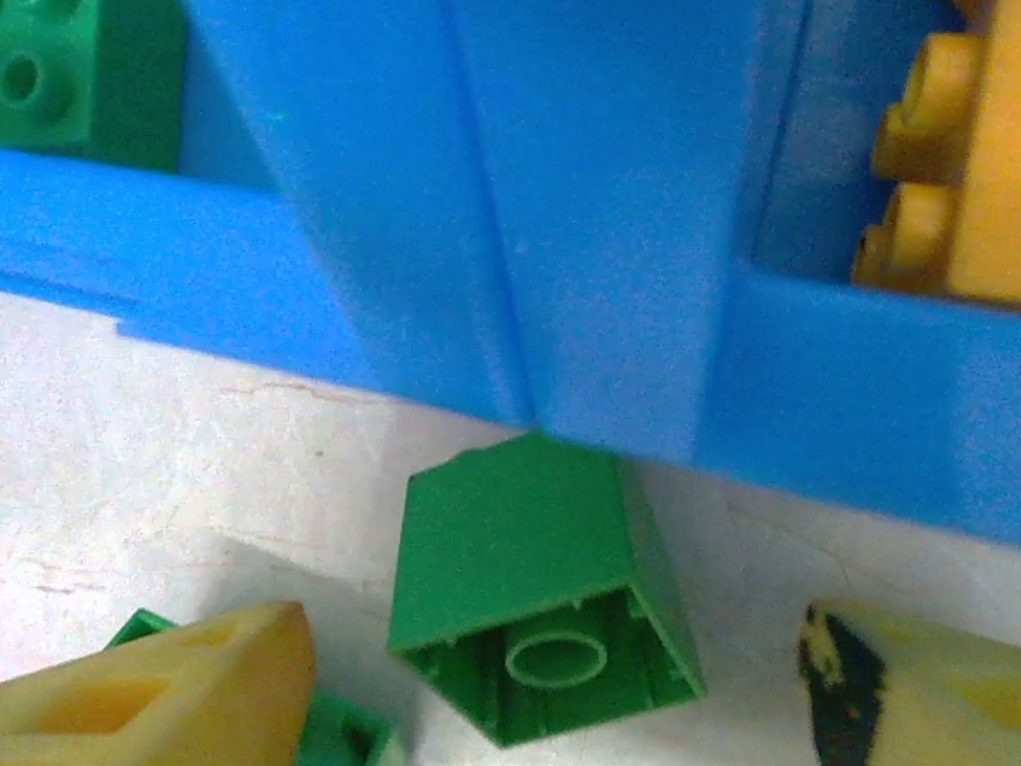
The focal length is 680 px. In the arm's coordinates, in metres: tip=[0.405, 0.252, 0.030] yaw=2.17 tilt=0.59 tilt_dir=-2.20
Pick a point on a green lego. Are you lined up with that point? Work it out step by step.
Green lego: pixel (544, 594)
Where the gripper would land: (554, 635)
Offset right in the image ≈ 0.003 m
Offset up in the image ≈ 0.009 m
Image right, in the arm's axes = (cos(yaw), sin(yaw)) = (cos(2.17), sin(2.17)) = (-0.564, 0.826)
Image up, in the arm's axes = (-sin(yaw), cos(yaw)) = (-0.826, -0.564)
Move = offset right × image right + offset up × image up = 0.003 × (-0.564, 0.826) + 0.009 × (-0.826, -0.564) = (-0.009, -0.003) m
New position = tip + move = (0.405, 0.252) + (-0.009, -0.003) = (0.396, 0.249) m
Distance to move = √((-0.009)² + (-0.003)²) = 0.009 m
Lined up (within 0.02 m)? 0.009 < 0.02, so yes
